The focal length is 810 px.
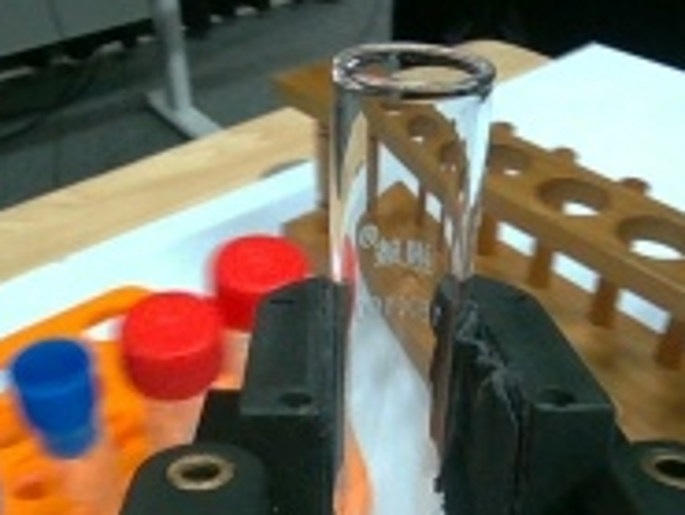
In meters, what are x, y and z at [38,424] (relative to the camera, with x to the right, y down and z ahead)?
(-0.055, 0.030, 0.143)

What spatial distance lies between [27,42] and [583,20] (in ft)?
3.524

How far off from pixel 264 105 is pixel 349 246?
1947 mm

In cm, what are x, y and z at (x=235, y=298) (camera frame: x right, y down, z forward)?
(-2.1, 0.8, 15.8)

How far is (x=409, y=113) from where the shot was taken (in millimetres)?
66

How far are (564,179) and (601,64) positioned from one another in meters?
0.321

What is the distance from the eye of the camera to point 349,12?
2.502 m

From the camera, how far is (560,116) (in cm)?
48.4

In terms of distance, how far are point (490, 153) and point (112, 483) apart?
0.567ft

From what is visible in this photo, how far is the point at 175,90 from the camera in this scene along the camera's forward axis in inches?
71.99

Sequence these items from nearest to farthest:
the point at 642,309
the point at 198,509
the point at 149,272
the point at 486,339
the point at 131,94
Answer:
the point at 198,509, the point at 486,339, the point at 642,309, the point at 149,272, the point at 131,94

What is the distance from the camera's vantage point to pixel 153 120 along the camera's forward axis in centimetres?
193.2

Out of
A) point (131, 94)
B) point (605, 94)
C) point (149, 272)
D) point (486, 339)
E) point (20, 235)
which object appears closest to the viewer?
point (486, 339)

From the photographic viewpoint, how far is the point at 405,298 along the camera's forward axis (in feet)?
0.243

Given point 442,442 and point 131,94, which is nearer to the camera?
point 442,442

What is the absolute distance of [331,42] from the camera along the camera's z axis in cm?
230.1

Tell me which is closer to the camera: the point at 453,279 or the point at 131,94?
the point at 453,279

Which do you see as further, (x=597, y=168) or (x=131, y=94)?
(x=131, y=94)

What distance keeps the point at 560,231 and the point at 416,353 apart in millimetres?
171

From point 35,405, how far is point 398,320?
91 mm

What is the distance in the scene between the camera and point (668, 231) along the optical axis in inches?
9.42

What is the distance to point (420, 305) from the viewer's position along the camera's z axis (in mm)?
75

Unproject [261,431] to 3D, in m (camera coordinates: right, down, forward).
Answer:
(-0.007, 0.015, 0.068)
